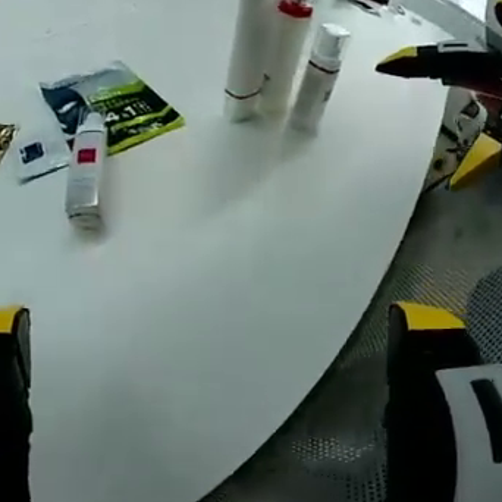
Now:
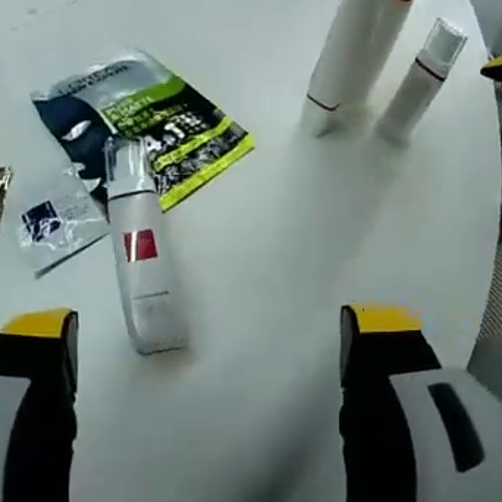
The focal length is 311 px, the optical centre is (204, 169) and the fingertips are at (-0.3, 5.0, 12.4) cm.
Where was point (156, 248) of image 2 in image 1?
[95, 158]
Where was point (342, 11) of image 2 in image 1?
[239, 24]
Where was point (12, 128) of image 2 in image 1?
[22, 103]
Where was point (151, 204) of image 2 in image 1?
[100, 138]
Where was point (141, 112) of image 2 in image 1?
[111, 99]
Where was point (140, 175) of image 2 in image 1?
[98, 125]
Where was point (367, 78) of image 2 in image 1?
[274, 79]
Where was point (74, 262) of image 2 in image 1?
[48, 176]
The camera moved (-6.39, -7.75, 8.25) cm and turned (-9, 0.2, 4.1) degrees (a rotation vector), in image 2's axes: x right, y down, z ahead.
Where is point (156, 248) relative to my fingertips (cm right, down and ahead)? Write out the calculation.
Same point in image 1: (95, 158)
Lens distortion: small
With the camera's turn undone = (95, 158) rotated by (9, -0.2, -4.1) degrees = (90, 116)
Parallax in y = 116 - 248 = -132 px
Pixels from centre = 116 - 169 = -53 px
Depth = (focal length * move down - pixels from centre * move ahead) / parallax = (311 * (-7.75) - (-53) * 8.25) / (-132) = (-2410.25 - (-437.25)) / (-132) = -1973 / (-132) = 14.9 cm
Right of the camera ~ -2.4 cm
Down from the camera ~ 3.9 cm
Offset = (right, down, depth) - fingertips = (-2.4, 3.9, 14.9) - (-0.3, 5.0, 12.4) = (-2.1, -1.1, 2.5) cm
Is that point where the fingertips would close? no
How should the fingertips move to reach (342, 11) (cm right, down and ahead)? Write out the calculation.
Same point in image 1: (239, 24)
Lens distortion: too large to triangulate
Depth by eye ~ 15.4 cm
Right of the camera ~ 8.2 cm
Down from the camera ~ -9.4 cm
Offset = (right, down, depth) - fingertips = (8.2, -9.4, 15.4) - (-0.3, 5.0, 12.4) = (8.5, -14.4, 3.0) cm
Is that point where the fingertips would close? no
